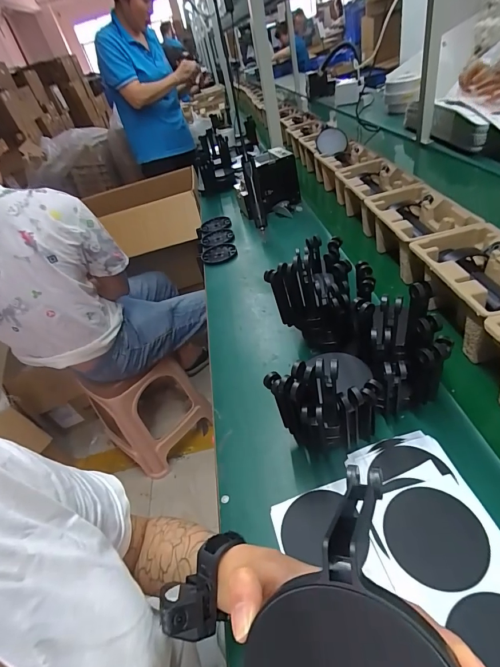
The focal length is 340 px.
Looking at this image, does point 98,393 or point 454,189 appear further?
point 454,189

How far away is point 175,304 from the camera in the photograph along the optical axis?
112.2 cm

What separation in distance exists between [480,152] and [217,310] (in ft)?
3.372

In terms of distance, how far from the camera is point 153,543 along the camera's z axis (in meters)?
0.364

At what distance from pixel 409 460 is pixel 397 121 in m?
1.927

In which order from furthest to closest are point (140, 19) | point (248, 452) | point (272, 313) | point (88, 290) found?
point (140, 19) > point (88, 290) > point (272, 313) > point (248, 452)

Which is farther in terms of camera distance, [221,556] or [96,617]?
[221,556]

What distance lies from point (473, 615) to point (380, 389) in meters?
0.212

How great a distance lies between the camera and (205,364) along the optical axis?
5.289 ft

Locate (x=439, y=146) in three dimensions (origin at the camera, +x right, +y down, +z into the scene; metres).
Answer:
(0.695, -0.684, 1.257)

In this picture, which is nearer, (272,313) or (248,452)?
(248,452)

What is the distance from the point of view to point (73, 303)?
2.783ft

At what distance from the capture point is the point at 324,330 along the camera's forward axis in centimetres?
58.0

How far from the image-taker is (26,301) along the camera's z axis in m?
0.807

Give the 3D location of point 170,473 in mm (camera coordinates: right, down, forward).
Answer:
(-304, 532, 1305)

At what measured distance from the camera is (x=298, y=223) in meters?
1.001

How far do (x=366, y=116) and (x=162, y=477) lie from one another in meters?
2.106

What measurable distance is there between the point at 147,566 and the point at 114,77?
202.7 cm

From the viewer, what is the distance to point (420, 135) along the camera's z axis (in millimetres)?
1276

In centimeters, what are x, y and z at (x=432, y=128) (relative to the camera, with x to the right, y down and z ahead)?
(66.0, -73.9, 124.0)

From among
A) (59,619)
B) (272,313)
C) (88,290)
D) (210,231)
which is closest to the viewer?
(59,619)

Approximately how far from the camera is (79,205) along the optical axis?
2.773 ft

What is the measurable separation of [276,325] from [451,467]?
36.9 cm
